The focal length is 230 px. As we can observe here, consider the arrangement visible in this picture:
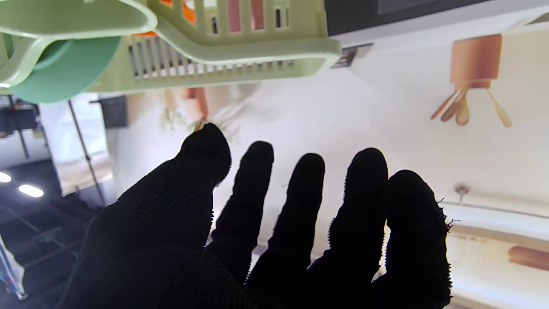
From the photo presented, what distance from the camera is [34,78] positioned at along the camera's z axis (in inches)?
9.64

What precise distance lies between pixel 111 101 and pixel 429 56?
114.4 cm

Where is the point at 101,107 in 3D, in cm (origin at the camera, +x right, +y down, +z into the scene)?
(-76.0, -23.5, 107.6)

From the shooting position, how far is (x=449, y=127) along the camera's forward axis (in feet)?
1.583

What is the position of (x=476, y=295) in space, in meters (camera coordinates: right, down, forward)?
(0.477, 0.311, 0.523)

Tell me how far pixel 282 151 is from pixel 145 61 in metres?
0.418

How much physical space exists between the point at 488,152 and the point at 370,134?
22.1cm

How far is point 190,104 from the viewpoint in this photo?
0.820 m

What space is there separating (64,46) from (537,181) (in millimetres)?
736

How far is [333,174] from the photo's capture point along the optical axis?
0.647 meters

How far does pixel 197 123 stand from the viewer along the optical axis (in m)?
0.842

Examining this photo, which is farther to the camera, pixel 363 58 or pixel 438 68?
pixel 363 58

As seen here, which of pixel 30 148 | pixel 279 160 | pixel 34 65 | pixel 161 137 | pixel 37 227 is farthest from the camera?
pixel 37 227

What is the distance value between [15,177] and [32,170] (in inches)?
13.54

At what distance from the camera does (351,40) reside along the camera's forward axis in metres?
0.549

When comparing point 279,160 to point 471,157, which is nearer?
point 471,157

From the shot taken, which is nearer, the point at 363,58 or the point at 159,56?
the point at 159,56

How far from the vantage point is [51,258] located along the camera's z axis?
10.445 feet

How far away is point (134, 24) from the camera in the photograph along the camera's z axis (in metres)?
0.190

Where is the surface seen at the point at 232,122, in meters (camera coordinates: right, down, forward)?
(-0.115, -0.120, 0.786)

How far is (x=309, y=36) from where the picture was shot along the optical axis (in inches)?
7.65

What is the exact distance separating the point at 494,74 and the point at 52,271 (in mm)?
4458

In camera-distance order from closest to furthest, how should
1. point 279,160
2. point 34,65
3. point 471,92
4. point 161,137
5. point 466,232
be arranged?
point 34,65 → point 471,92 → point 466,232 → point 279,160 → point 161,137
